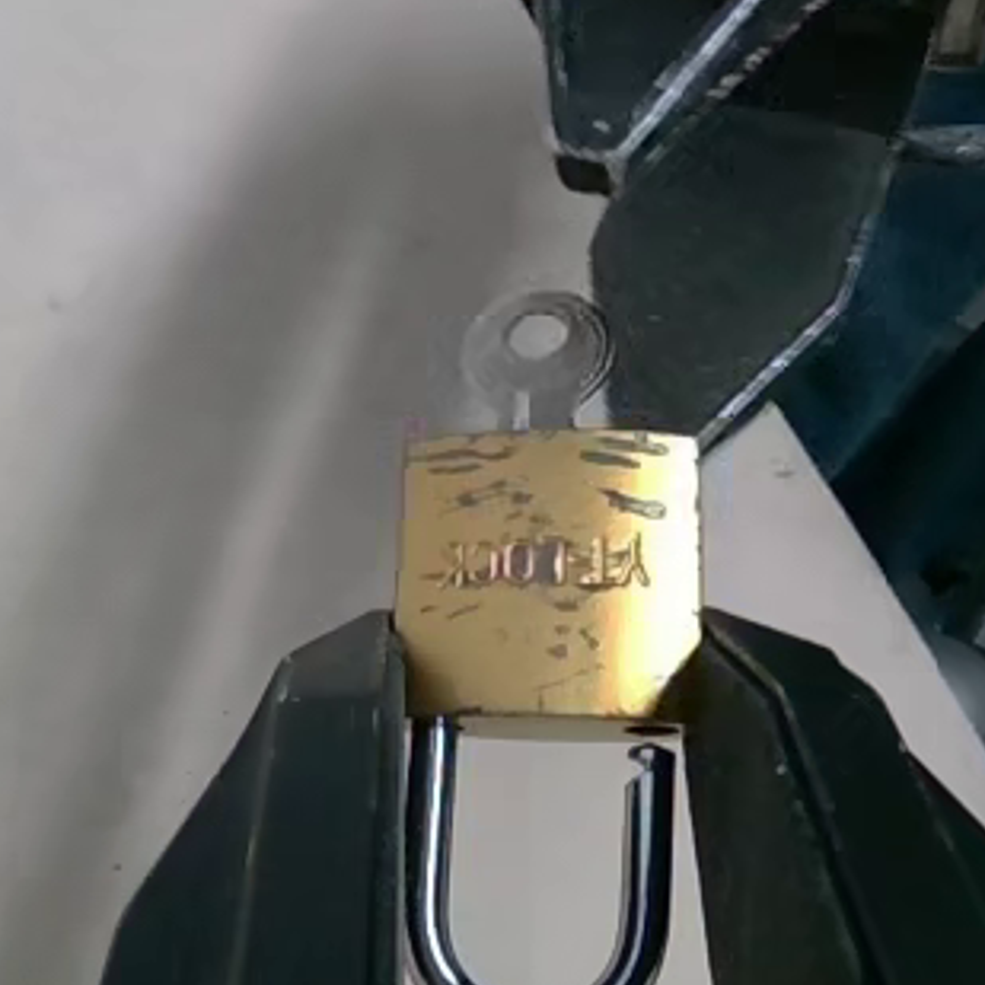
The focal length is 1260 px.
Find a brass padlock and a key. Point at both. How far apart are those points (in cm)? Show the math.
Brass padlock: at (543, 588), depth ≈ 9.2 cm
Key: at (530, 364), depth ≈ 10.6 cm
Difference across the image ≈ 1.9 cm
Depth difference = 10.6 − 9.2 = 1.4 cm
Total distance = √(difference across the image² + depth difference²) = √(1.9² + 1.4²) = 2.4 cm
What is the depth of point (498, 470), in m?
0.10
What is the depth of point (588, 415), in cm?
10.7
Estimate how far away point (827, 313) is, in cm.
10.1
